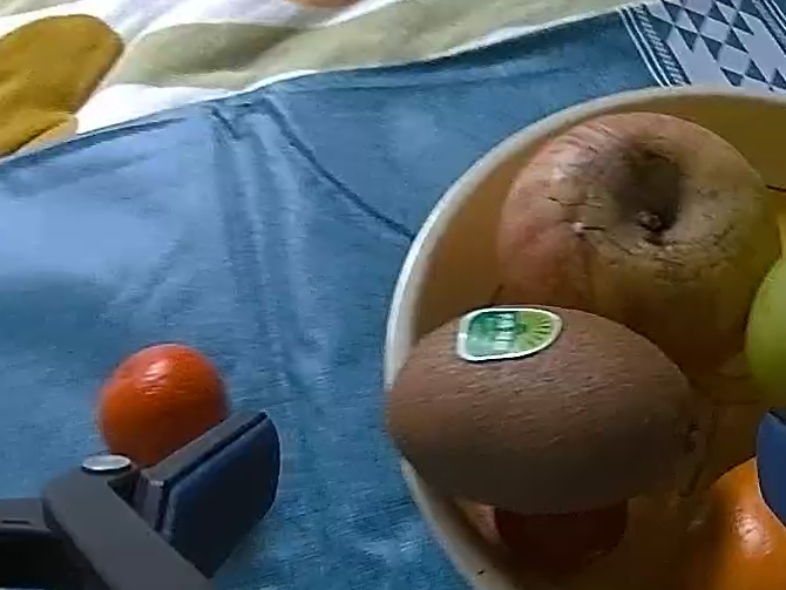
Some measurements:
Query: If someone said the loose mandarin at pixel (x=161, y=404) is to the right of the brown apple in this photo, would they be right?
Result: no
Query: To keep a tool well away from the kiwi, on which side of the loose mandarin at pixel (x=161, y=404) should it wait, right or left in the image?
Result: left
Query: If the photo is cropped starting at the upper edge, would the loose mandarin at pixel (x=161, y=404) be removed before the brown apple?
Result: no
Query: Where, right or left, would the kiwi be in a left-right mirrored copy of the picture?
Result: left
